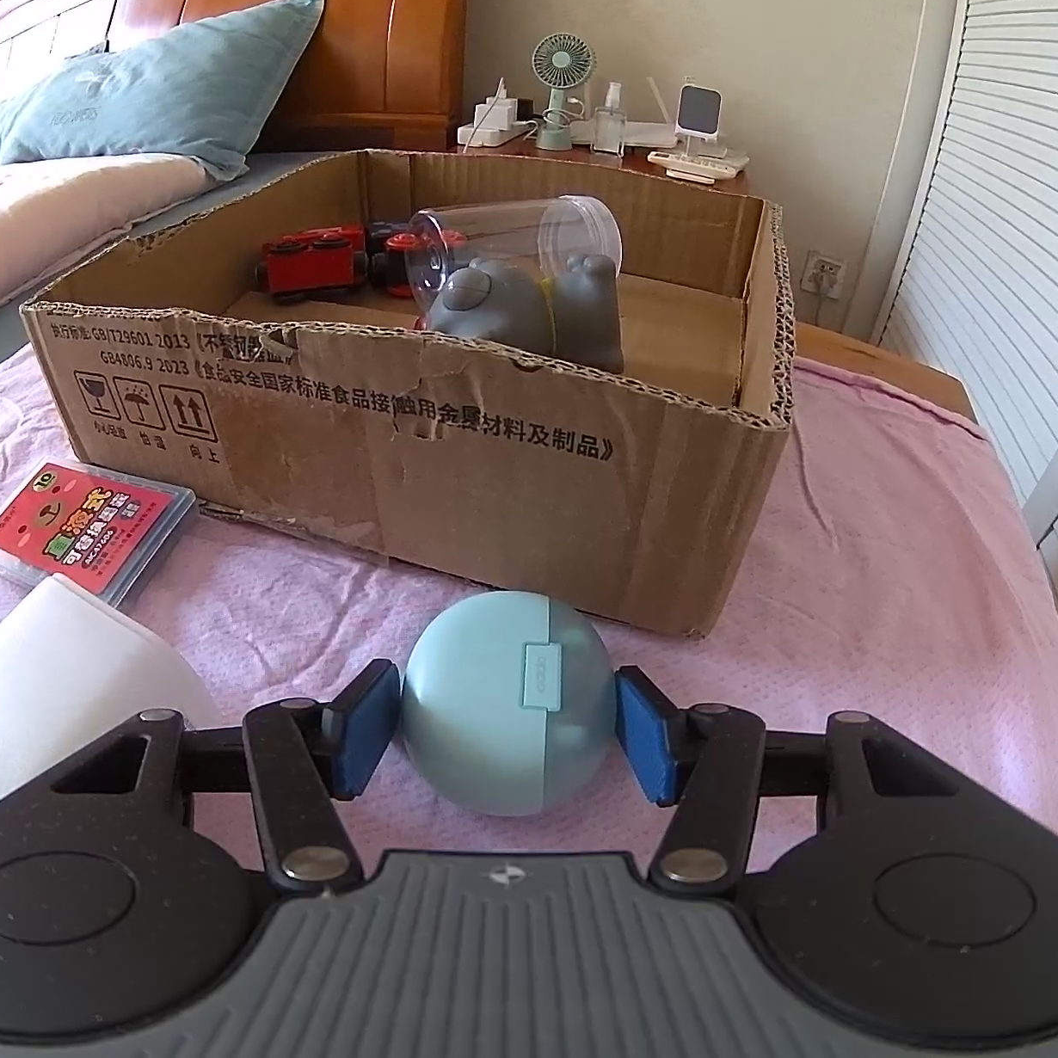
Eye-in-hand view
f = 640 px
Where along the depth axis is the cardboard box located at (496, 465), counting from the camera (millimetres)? The cardboard box located at (496, 465) lies at roughly 151 millimetres from the camera.
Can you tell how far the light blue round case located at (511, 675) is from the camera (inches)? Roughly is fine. In camera coordinates, the light blue round case located at (511, 675) has a depth of 5 inches.
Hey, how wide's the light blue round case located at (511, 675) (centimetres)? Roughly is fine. The true width of the light blue round case located at (511, 675) is 4 centimetres.
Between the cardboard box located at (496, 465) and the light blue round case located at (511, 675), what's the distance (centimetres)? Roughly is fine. The vector from the cardboard box located at (496, 465) to the light blue round case located at (511, 675) has a length of 5 centimetres.
